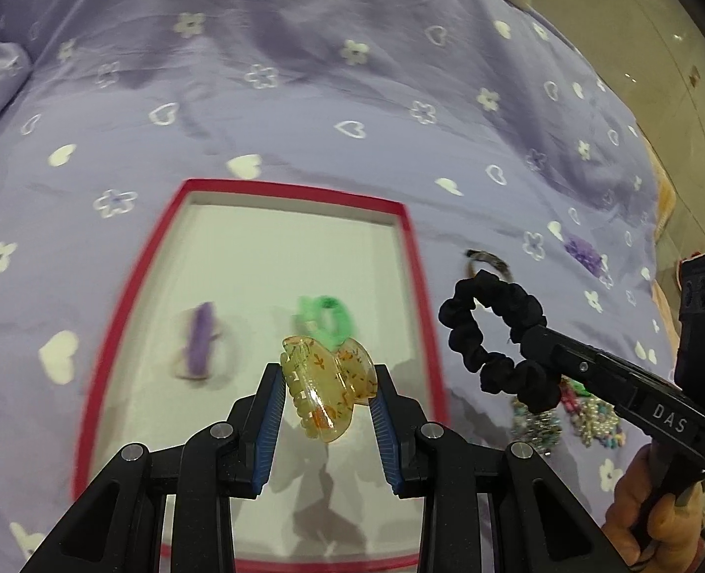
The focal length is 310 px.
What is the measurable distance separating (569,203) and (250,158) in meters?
0.599

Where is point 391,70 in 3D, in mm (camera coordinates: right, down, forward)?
(66, -329, 381)

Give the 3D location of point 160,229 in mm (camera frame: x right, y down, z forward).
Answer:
(-152, -47, 207)

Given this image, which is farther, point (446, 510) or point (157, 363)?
point (157, 363)

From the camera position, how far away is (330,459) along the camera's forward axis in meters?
0.163

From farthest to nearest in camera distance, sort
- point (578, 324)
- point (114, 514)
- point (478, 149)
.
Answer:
point (478, 149), point (578, 324), point (114, 514)

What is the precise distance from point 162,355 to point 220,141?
0.247m

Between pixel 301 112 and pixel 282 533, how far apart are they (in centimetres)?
42.1

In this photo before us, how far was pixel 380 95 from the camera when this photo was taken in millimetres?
389

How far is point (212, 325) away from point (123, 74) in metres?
0.401

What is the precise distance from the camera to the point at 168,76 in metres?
0.280

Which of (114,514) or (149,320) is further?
(149,320)

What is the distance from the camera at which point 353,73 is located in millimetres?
368

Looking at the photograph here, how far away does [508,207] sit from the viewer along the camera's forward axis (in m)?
0.394

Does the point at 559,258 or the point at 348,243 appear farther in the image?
the point at 559,258

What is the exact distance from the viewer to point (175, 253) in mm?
222

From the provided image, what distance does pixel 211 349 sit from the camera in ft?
0.610

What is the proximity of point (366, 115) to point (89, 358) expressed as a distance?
41.6 cm

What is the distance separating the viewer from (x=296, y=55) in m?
0.331

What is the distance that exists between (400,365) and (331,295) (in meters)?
0.074

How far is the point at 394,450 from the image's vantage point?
7.3 cm

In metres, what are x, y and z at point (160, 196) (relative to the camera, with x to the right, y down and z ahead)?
(-0.179, -0.087, 0.239)

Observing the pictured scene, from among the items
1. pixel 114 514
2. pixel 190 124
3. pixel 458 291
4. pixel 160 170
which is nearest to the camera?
pixel 114 514
